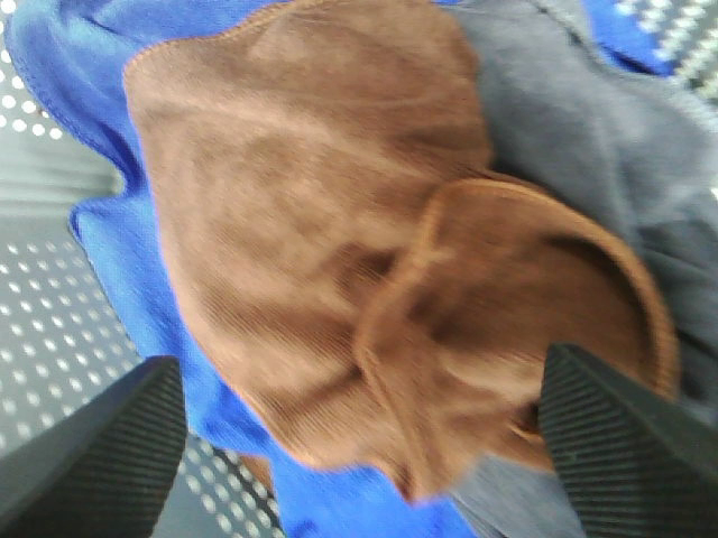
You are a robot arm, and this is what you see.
> Nearer to the end effector: the brown towel at pixel 304,258 or the perforated basket at pixel 45,337?
brown towel
